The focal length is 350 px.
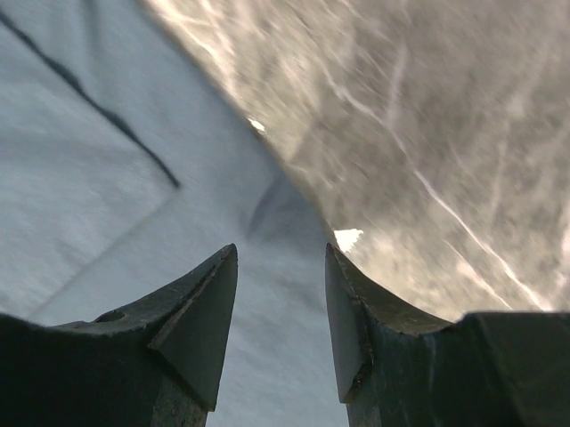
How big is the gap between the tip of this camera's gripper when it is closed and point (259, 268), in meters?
0.034

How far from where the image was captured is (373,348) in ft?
0.193

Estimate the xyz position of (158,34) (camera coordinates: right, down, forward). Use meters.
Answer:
(-0.054, -0.071, 0.139)

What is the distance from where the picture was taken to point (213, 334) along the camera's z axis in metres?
0.107

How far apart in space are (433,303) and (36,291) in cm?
23.7

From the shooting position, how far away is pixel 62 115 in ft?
0.531

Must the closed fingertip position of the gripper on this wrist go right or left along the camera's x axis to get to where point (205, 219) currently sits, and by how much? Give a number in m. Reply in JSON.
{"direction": "left", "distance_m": 0.038}

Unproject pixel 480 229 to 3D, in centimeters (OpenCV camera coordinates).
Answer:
(8.1, 0.8, 15.0)

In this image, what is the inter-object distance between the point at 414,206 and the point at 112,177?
144mm

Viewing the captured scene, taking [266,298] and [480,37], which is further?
[266,298]

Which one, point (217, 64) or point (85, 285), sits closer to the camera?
point (217, 64)

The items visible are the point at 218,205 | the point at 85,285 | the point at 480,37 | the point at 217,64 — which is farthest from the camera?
the point at 85,285

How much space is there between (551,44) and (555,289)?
0.104 meters

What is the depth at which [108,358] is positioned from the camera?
0.161ft

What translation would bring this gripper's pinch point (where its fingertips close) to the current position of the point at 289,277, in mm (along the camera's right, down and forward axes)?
(4, 15, 29)

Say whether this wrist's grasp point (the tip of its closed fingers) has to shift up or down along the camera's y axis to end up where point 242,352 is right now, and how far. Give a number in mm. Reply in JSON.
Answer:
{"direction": "down", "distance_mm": 66}

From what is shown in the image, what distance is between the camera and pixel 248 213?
0.167 metres

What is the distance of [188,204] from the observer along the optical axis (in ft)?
0.560

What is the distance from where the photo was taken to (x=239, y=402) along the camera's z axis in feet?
0.757

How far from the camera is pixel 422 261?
16.1 cm

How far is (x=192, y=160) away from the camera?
160 mm

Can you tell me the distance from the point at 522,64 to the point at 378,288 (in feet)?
0.312

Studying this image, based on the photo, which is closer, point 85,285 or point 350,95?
point 350,95

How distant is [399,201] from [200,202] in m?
0.092

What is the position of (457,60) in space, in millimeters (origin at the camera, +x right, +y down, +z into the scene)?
(59, -54, 124)

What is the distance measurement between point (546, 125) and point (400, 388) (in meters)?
0.121

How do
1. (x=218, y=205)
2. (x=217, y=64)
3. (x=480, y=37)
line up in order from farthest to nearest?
(x=218, y=205), (x=217, y=64), (x=480, y=37)
